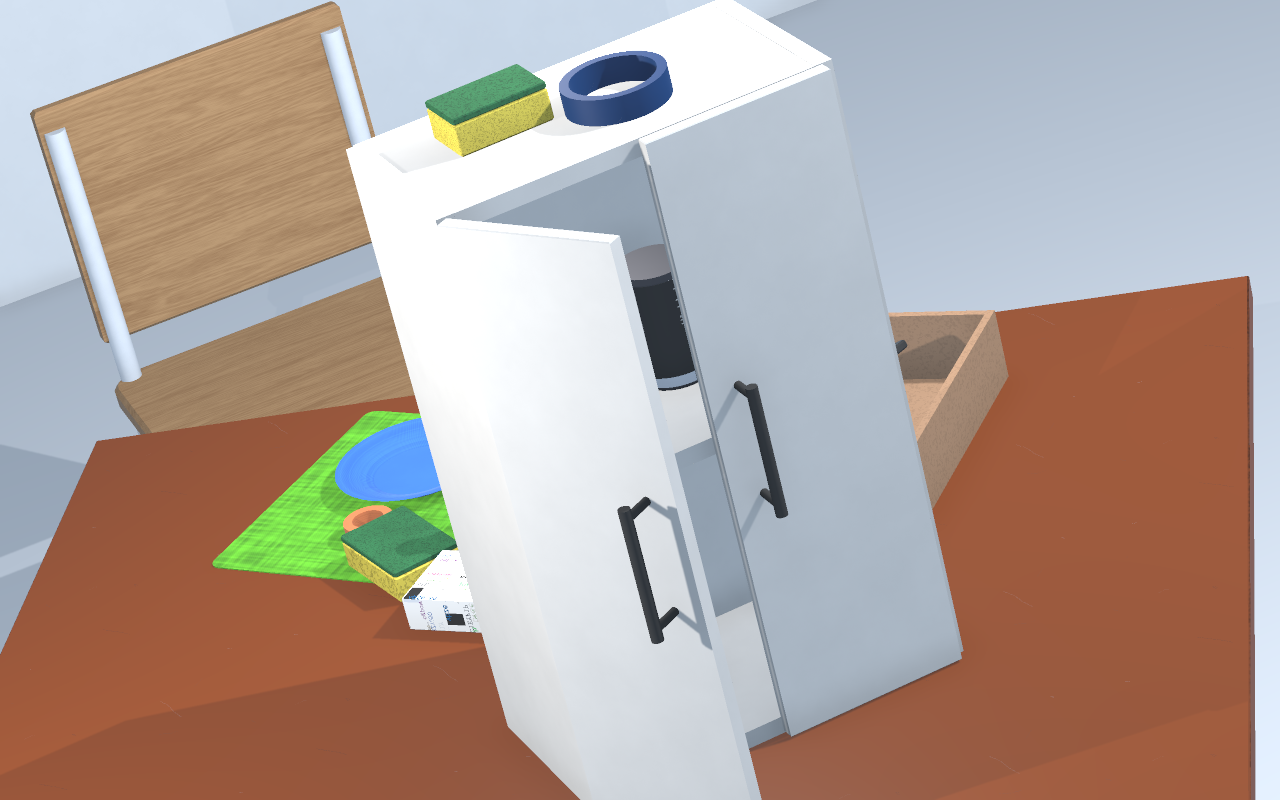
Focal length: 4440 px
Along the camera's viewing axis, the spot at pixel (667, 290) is 12.5 feet out.
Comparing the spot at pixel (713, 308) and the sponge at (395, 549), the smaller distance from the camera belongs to the spot at pixel (713, 308).
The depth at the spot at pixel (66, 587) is 14.6 feet.
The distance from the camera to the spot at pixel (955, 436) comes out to 14.0 feet.
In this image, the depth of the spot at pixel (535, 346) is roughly 11.8 feet.
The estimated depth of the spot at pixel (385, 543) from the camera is 14.1 feet.
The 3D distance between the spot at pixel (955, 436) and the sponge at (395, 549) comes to 1.8 feet.
